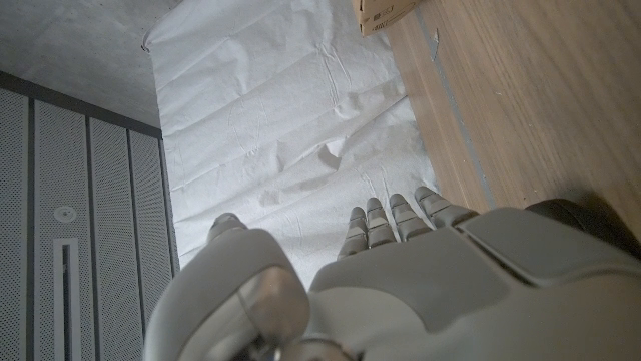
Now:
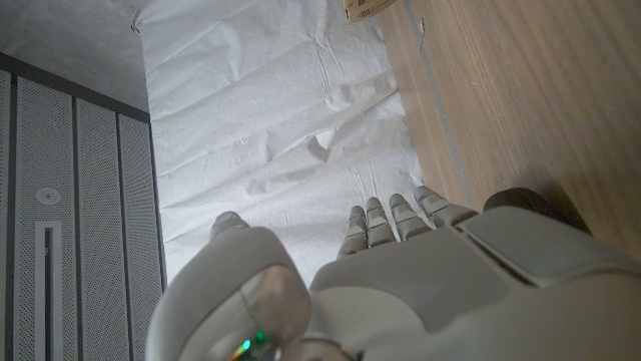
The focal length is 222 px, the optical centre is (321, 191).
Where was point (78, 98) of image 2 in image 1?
[91, 117]
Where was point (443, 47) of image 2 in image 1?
[461, 57]
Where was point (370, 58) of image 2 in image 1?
[377, 66]
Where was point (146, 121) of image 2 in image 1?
[157, 137]
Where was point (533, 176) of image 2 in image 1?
[570, 186]
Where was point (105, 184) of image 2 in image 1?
[118, 199]
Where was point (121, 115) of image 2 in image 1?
[132, 132]
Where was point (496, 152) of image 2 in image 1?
[525, 161]
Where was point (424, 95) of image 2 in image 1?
[438, 102]
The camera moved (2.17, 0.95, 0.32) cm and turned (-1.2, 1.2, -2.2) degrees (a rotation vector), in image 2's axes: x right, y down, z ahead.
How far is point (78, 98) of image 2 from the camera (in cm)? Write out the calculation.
Match in image 1: (91, 117)
Lens distortion: small, but non-square pixels can throw off triangulation
Depth by eye: about 118.9 cm
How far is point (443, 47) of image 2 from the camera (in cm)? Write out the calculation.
Match in image 1: (461, 57)
Lens distortion: small, but non-square pixels can throw off triangulation
Depth by eye: about 23.9 cm
